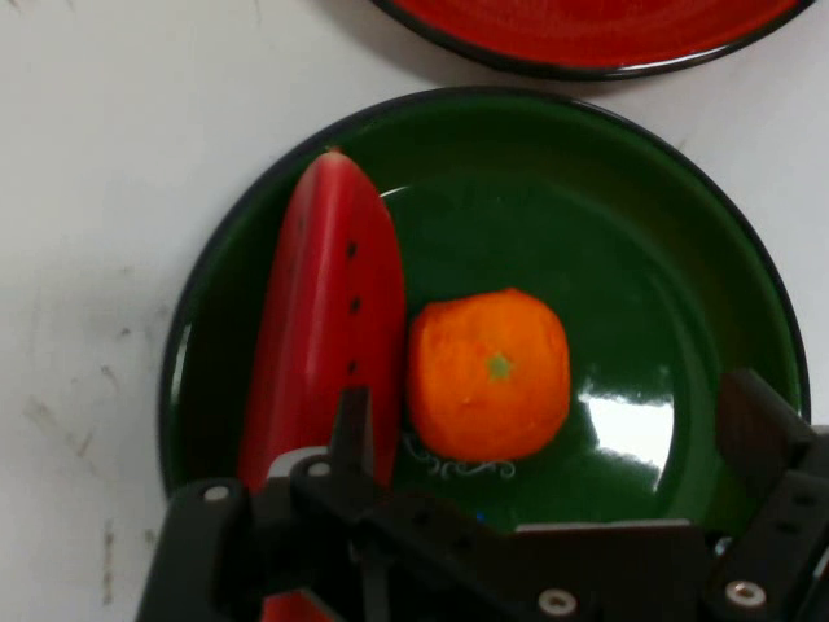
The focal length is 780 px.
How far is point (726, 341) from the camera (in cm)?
27.5
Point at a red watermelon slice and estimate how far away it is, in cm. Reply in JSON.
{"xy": [325, 349], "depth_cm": 21.2}
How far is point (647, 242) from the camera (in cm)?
28.1
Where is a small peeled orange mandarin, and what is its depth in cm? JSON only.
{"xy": [490, 373], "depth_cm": 23.7}
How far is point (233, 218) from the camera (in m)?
0.258
